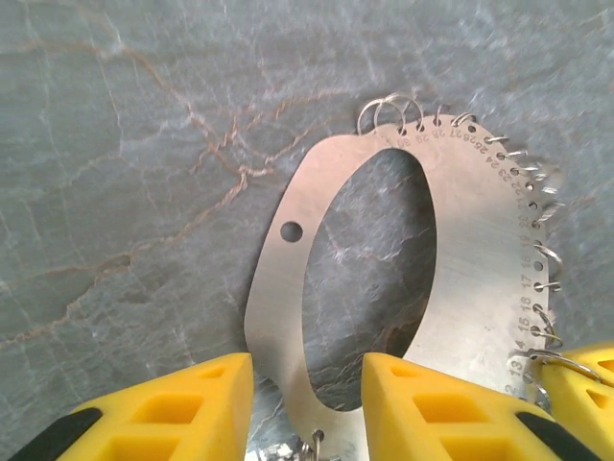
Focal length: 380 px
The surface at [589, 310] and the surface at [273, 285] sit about 20.3 centimeters from each other.
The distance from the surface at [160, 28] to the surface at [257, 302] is 11.6 centimeters.
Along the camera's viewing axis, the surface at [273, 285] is 15.1 centimeters out.
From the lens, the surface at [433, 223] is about 19.0 centimeters away.
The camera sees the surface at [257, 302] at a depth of 14.8 centimeters.
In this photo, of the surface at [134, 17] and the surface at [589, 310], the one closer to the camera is the surface at [134, 17].
